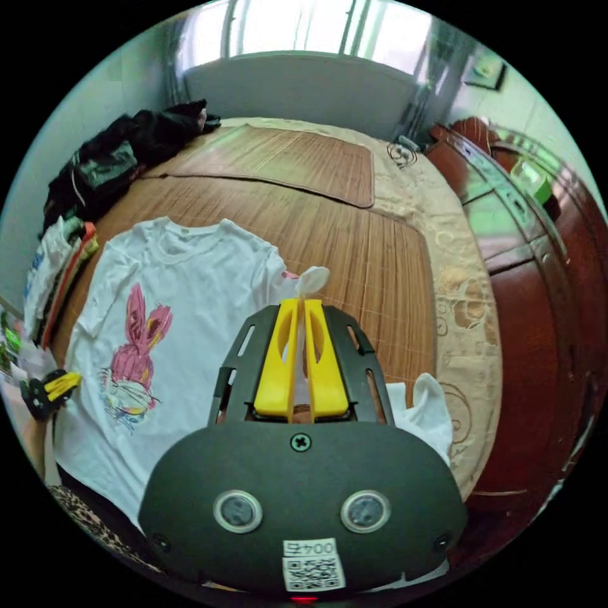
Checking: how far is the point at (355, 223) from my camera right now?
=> Around 0.400m
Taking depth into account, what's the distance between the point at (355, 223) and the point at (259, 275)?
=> Around 0.274m
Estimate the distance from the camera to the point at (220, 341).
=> Around 0.265m
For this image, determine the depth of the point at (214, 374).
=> Around 0.244m
